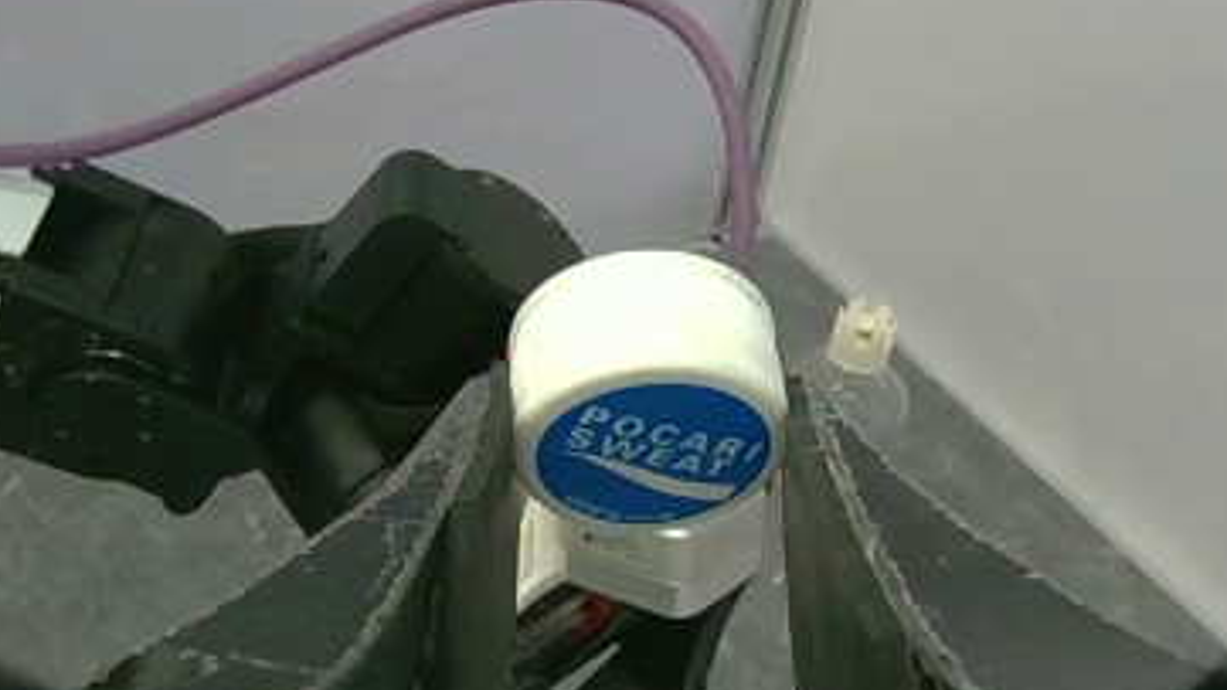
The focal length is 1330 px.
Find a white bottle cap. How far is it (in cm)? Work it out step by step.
Position in the image: (647, 351)
Edge pixels: (514, 389), (783, 389)
Apparent size = 783 - 514 = 269 px
Real size ≈ 2.7 cm
Distance = focal length · real size / apparent size = 1330 · 2.7 / 269 = 13.3 cm
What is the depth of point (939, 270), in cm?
97.9
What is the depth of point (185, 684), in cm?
7.0
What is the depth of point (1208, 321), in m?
0.798
